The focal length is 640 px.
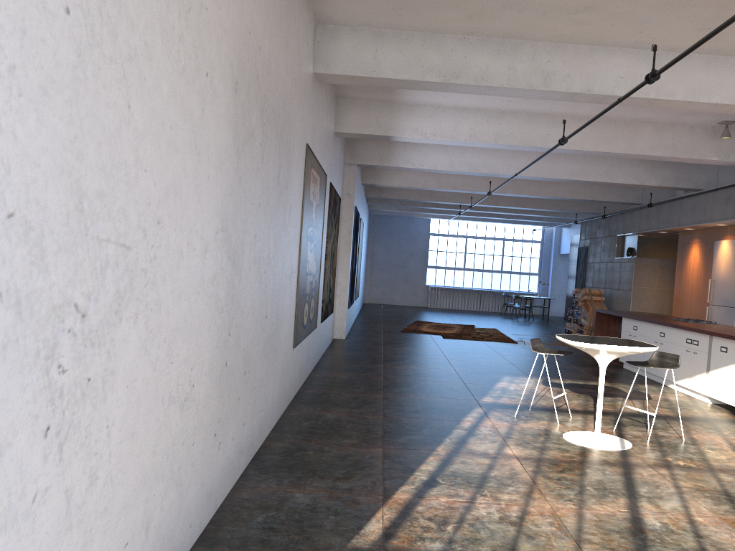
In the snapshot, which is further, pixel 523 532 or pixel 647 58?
pixel 647 58

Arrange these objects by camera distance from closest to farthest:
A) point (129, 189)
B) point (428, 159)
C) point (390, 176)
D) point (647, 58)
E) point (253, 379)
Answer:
1. point (129, 189)
2. point (253, 379)
3. point (647, 58)
4. point (428, 159)
5. point (390, 176)

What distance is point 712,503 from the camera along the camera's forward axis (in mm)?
4439

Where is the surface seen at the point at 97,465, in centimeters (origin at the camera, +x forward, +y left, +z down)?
(204, 95, 56)

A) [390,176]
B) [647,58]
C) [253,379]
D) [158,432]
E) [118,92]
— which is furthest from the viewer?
[390,176]

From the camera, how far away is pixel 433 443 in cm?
547

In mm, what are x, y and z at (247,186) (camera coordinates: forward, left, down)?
(3916, 908, -636)

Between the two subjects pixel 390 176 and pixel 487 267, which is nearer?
pixel 390 176

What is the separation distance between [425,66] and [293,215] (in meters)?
2.21

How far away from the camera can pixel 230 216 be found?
3.55 m

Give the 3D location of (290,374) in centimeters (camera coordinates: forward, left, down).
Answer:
(652, 107, 87)

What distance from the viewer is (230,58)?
130 inches

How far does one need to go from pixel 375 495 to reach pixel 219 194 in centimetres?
217

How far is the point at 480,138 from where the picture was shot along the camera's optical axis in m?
9.61

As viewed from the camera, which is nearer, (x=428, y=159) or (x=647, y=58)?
(x=647, y=58)

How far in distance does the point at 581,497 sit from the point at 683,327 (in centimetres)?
527

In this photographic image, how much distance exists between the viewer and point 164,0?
91.6 inches

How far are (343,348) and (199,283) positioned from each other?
832 centimetres

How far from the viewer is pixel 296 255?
6381 mm

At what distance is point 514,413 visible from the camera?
689cm

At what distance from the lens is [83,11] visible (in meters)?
1.74

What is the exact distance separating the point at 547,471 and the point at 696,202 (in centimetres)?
921

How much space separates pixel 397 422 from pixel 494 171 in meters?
7.59
